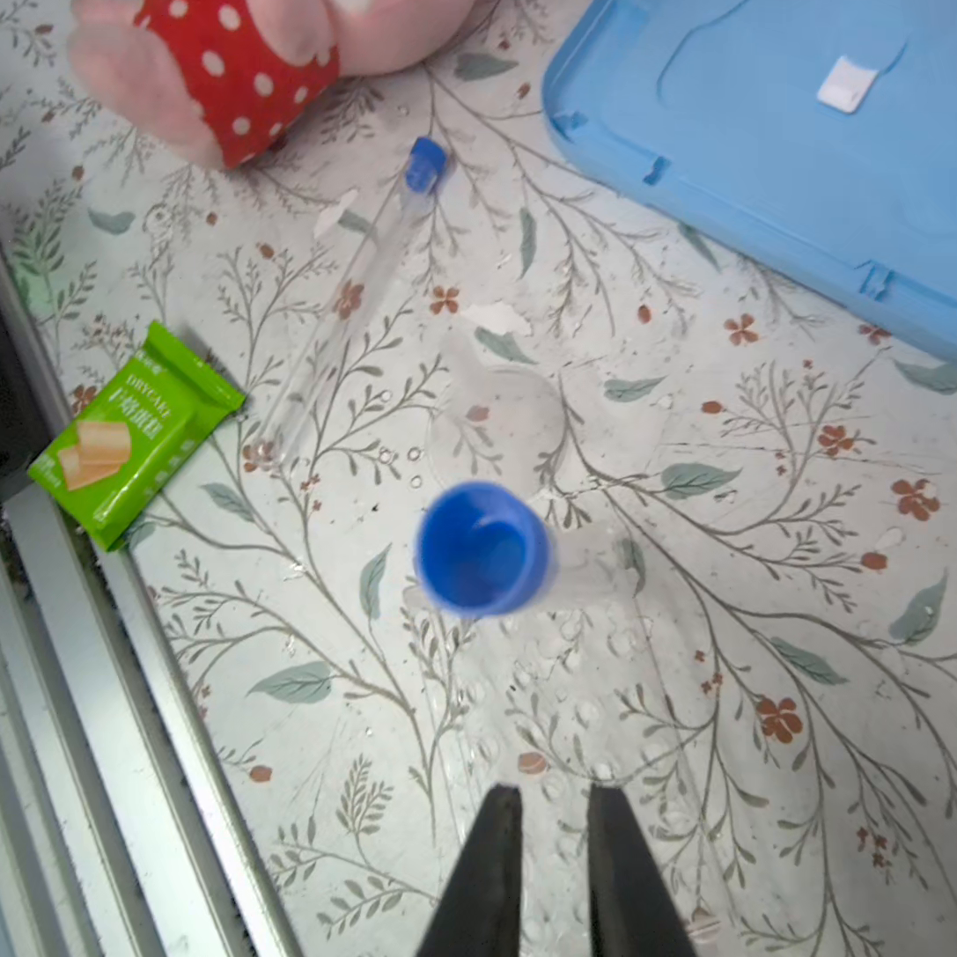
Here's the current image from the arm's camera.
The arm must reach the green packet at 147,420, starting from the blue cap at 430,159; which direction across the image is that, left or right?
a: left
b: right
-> a
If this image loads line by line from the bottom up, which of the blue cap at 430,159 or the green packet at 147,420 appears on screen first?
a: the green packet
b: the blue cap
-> a
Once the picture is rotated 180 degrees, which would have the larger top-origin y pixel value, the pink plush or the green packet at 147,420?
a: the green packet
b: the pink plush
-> b
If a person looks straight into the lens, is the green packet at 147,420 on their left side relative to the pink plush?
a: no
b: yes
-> a
